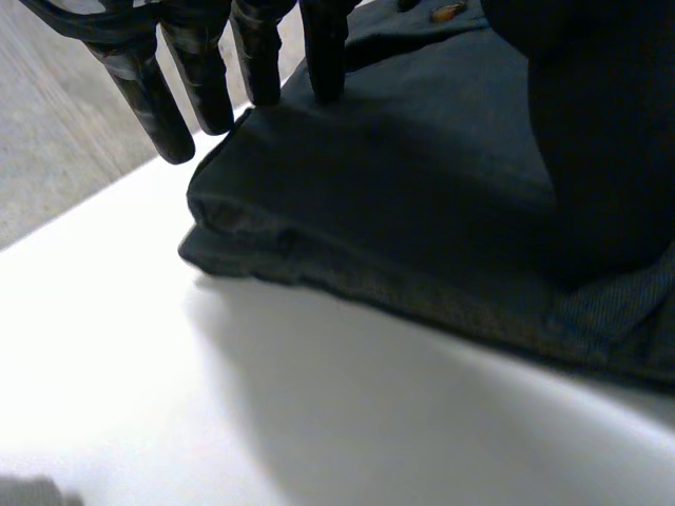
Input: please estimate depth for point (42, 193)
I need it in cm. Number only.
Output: 48.6
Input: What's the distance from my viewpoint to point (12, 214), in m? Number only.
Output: 0.473
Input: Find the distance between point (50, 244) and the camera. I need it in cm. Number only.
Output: 43.9
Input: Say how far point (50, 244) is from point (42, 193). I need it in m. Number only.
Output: 0.087
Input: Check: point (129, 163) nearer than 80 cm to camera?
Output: Yes
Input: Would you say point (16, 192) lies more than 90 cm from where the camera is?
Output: No
